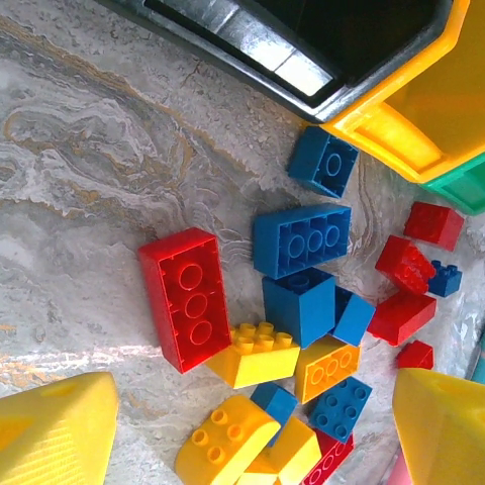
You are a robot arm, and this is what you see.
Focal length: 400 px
[request] If the yellow brick seen at 261,354 were shoved sideways into the red lego seen at 180,263, which side of the yellow brick seen at 261,354 would take the hit, left or right, as the camera sees it?
[reply] Left.
[request] If you convert top-origin pixel y to y-up coordinates using y' = height - y, which has the larger y', the red lego seen at 180,263 or the yellow brick seen at 261,354?
[reply] The red lego.
[request] Going straight to the yellow brick seen at 261,354 from the red lego seen at 180,263, does the wrist move toward the image's right or left side?
[reply] Right.
